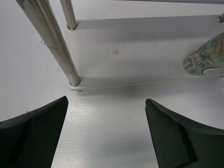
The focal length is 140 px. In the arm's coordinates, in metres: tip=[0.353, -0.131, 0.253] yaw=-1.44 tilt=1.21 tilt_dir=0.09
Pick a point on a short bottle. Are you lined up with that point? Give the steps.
Short bottle: pixel (206, 56)
Where the gripper would land if lowered vertically: (99, 118)
Offset right in the picture ≈ 0.214 m
Offset up in the picture ≈ 0.119 m
Picture right, in the arm's axes = (cos(yaw), sin(yaw)) = (cos(-1.44), sin(-1.44)) = (0.130, -0.991)
Picture up, in the arm's axes = (-sin(yaw), cos(yaw)) = (0.991, 0.130)
Move = offset right × picture right + offset up × picture up = 0.214 × (0.130, -0.991) + 0.119 × (0.991, 0.130) = (0.146, -0.197) m
New position = tip + move = (0.353, -0.131) + (0.146, -0.197) = (0.499, -0.328) m
Distance to move = √(0.146² + (-0.197)²) = 0.245 m
Lined up (within 0.02 m)? 0.245 ≥ 0.02, so no
